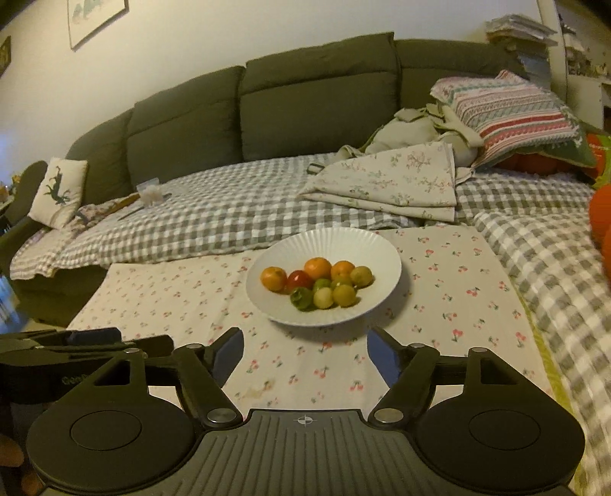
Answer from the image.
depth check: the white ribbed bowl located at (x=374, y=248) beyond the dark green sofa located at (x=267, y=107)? Nope
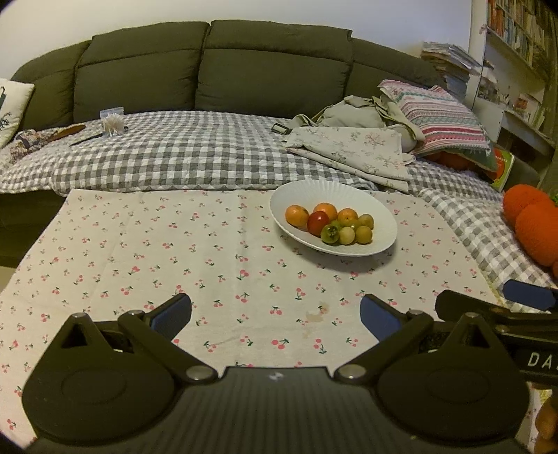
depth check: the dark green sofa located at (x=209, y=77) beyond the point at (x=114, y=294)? Yep
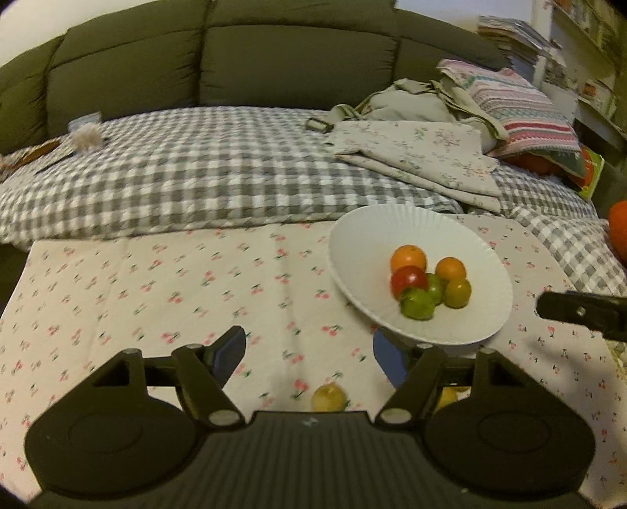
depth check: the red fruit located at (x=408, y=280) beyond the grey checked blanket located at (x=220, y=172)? Nope
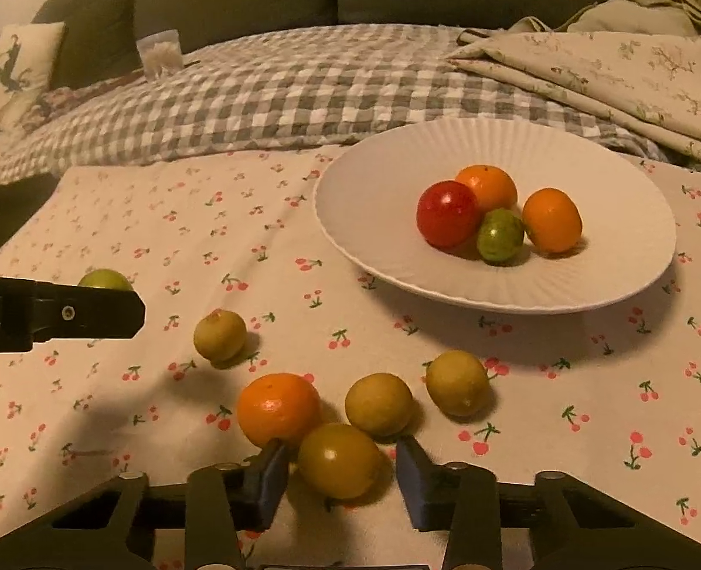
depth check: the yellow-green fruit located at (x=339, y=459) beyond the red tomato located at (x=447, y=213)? Nope
